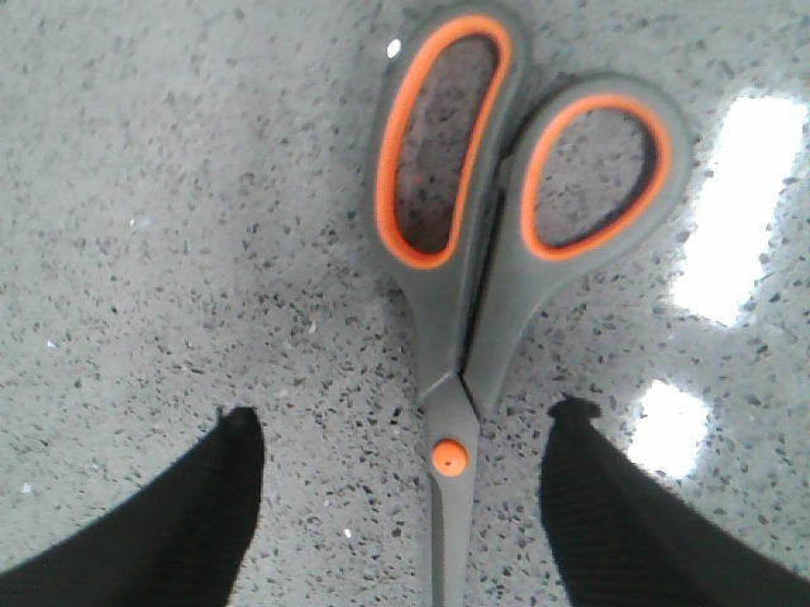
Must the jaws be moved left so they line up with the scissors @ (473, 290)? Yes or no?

no

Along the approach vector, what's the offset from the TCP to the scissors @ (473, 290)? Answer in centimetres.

around 5.8 centimetres

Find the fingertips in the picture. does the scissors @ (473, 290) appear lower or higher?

higher

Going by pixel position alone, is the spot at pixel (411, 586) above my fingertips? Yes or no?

no

